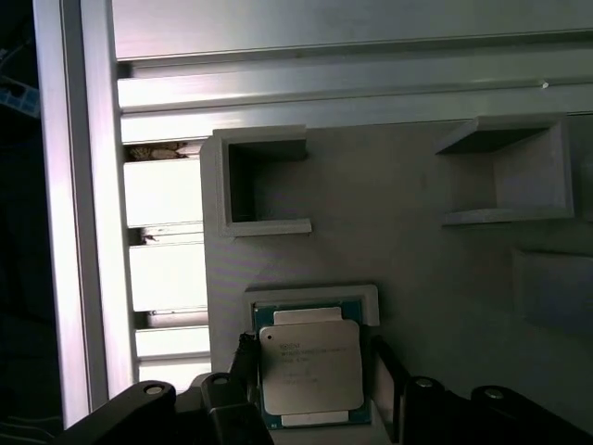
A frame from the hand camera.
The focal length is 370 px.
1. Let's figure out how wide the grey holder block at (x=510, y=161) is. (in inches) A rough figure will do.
2 in.
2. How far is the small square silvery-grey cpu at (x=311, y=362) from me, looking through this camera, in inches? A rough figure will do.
6 in.
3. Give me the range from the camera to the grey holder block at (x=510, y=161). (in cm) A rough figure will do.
15 cm.
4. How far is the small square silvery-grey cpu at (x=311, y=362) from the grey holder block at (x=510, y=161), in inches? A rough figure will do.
5 in.
